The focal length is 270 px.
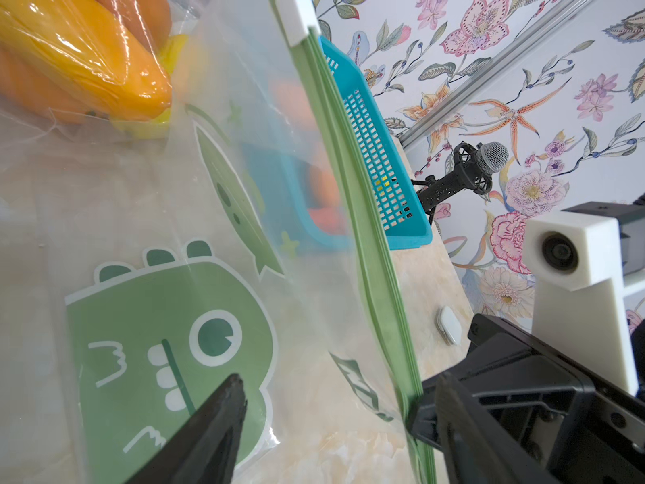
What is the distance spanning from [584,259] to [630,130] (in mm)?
707

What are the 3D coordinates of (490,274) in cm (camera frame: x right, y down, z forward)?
(45.4, 8.2, 70.2)

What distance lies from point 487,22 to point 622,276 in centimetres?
72.9

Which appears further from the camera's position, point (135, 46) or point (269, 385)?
point (269, 385)

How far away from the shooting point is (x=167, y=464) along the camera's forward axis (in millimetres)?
64

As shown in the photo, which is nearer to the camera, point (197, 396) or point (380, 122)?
point (197, 396)

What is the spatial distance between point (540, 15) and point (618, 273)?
0.827 metres

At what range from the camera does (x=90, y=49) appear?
0.553 feet

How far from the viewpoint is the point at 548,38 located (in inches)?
24.43

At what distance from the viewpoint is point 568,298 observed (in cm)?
13.0

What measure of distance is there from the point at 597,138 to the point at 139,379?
87.3 cm

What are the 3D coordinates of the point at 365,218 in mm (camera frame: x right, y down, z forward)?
(15, -8, 94)

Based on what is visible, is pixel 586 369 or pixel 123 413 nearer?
pixel 586 369

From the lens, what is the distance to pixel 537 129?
2.077 feet

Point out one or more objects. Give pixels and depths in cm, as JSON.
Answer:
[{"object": "white slider", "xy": [295, 20], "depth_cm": 8.3}]

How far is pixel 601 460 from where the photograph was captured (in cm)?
11.0

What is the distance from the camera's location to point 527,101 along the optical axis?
65.0 cm

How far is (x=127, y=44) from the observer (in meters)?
0.180
